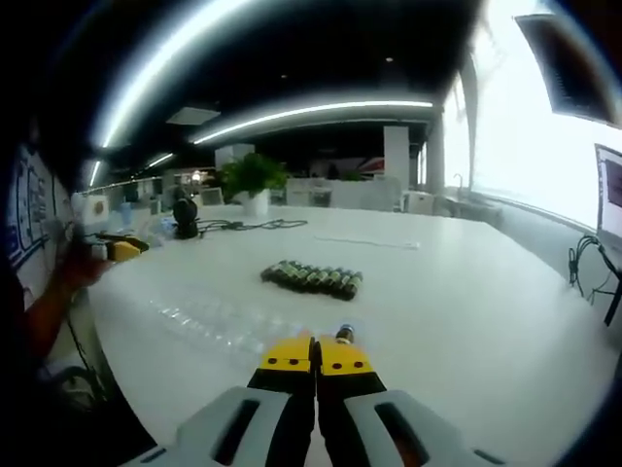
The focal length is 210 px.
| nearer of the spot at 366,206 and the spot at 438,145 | The spot at 366,206 |
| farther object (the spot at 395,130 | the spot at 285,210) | The spot at 395,130 |
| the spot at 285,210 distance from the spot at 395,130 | 4.77 m |
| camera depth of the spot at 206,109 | 3.02 m |
